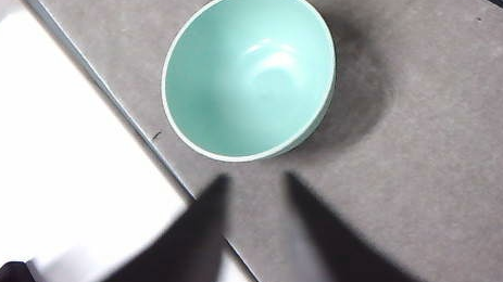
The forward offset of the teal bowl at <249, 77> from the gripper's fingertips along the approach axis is 0.234 m.
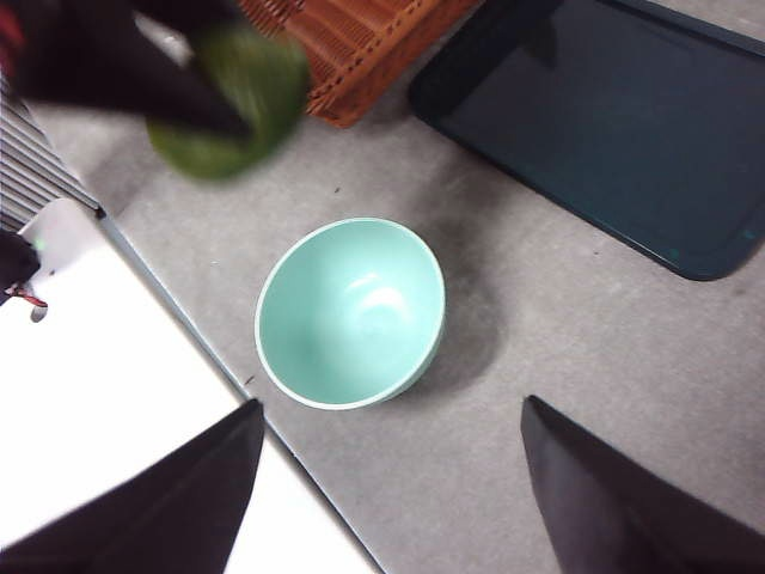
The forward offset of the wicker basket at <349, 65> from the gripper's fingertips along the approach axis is 0.301 m.
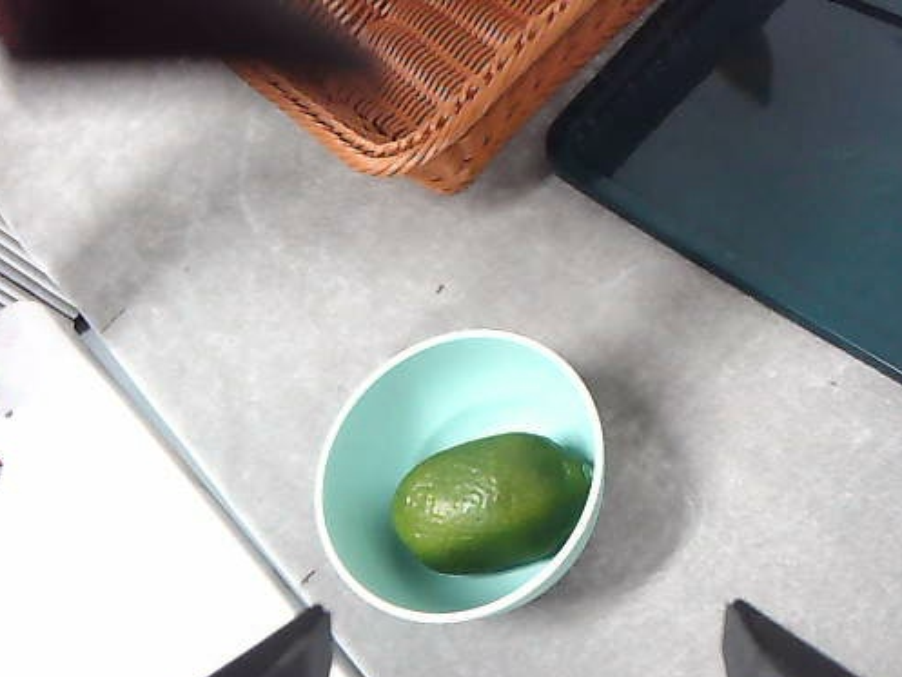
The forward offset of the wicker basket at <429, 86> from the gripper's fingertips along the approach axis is 0.403 m.
